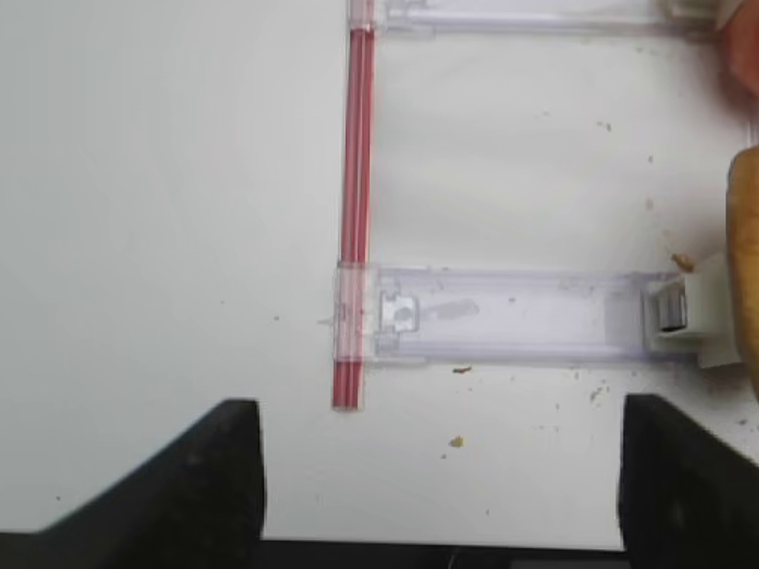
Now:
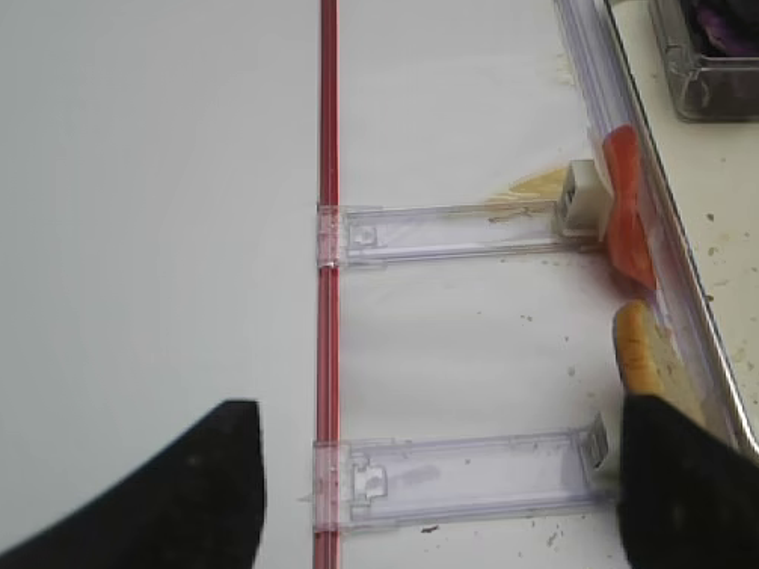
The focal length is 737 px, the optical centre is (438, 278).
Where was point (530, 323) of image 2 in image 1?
[608, 134]
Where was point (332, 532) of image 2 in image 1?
[355, 362]
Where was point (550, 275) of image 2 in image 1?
[642, 68]
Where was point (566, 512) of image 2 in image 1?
[615, 367]
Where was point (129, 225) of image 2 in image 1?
out of view
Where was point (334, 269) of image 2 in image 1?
[369, 34]
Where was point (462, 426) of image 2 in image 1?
[510, 257]
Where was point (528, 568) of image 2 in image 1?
[566, 422]
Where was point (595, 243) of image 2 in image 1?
[710, 30]
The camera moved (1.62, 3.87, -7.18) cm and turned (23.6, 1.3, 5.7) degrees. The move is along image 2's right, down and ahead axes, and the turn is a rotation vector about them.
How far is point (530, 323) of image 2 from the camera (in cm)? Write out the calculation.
Match in image 1: (608, 134)
Lens distortion: small
Without the rotation = (608, 134) rotated by (-23.6, -1.3, -5.7) degrees = (591, 426)
Parallax in y = 426 - 323 = 103 px
Pixels from centre = 426 - 278 = 148 px
Depth = (focal length × move down - pixels from centre × move ahead) / parallax = (737 × 3.87 - 148 × (-7.18)) / 103 = (2852.19 - (-1062.64)) / 103 = 3914.83 / 103 = 38.0 cm
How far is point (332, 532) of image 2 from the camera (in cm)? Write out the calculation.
Match in image 1: (355, 362)
Lens distortion: small
Without the rotation = (355, 362) rotated by (-23.6, -1.3, -5.7) degrees = (351, 716)
Parallax in y = 716 - 532 = 184 px
Pixels from centre = 716 - 278 = 438 px
Depth = (focal length × move down - pixels from centre × move ahead) / parallax = (737 × 3.87 - 438 × (-7.18)) / 184 = (2852.19 - (-3144.84)) / 184 = 5997.03 / 184 = 32.6 cm
